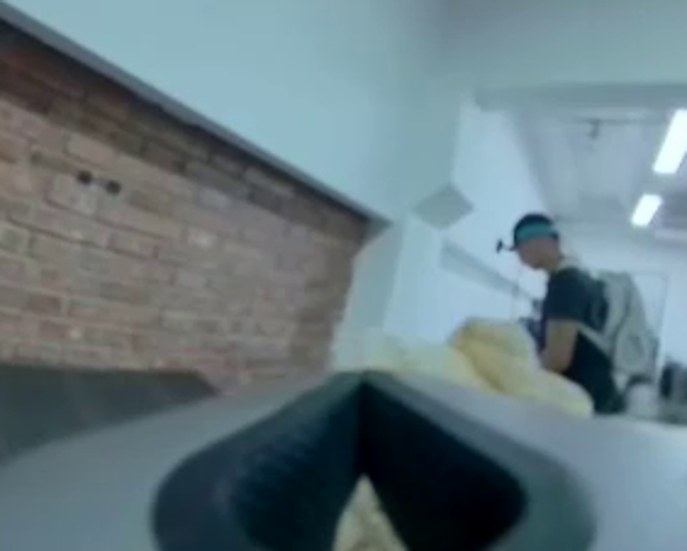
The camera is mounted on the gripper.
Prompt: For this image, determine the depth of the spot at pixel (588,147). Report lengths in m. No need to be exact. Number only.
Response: 3.33

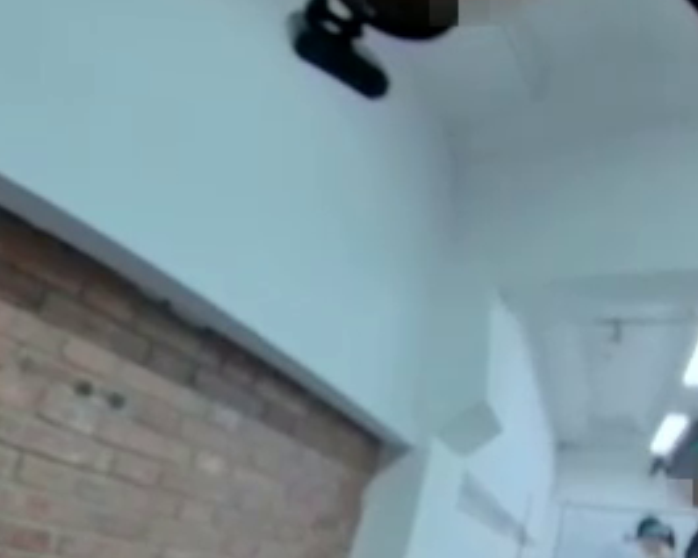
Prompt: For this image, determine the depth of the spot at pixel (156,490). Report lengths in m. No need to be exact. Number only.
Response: 0.63

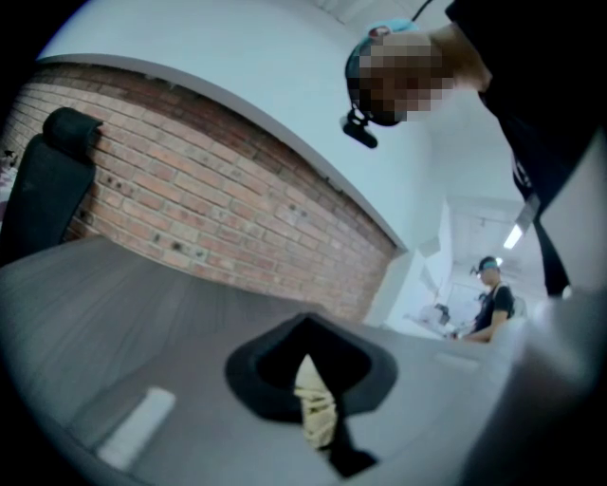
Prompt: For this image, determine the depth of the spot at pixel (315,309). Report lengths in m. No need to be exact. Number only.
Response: 0.74

